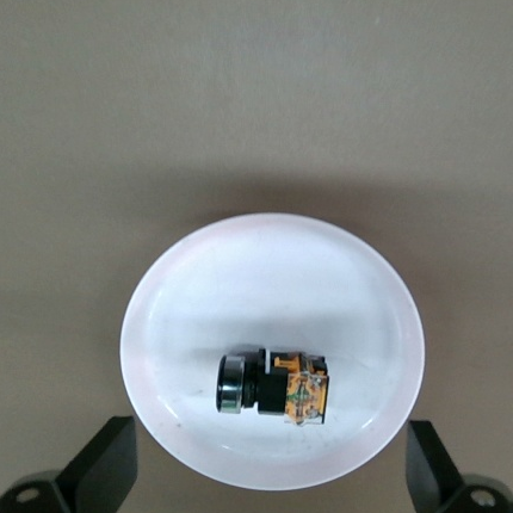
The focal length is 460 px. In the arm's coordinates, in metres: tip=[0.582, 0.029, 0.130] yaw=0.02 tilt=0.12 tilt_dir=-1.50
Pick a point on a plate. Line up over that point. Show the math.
Plate: at (274, 282)
Going straight down, the gripper lands at: (285, 310)
Error right in the image ≈ -0.006 m
Error up in the image ≈ 0.018 m
Image right, in the arm's axes = (cos(yaw), sin(yaw)) = (cos(0.02), sin(0.02)) = (1.000, 0.020)
Image up, in the arm's axes = (-sin(yaw), cos(yaw)) = (-0.020, 1.000)
Move = error right × image right + error up × image up = -0.006 × (1.000, 0.020) + 0.018 × (-0.020, 1.000) = (-0.006, 0.018) m
Goal = tip + move = (0.582, 0.029) + (-0.006, 0.018) = (0.576, 0.047) m
Length of the move = √((-0.006)² + 0.018²) = 0.019 m
Lined up already (within 0.02 m)? 0.019 < 0.02, so yes
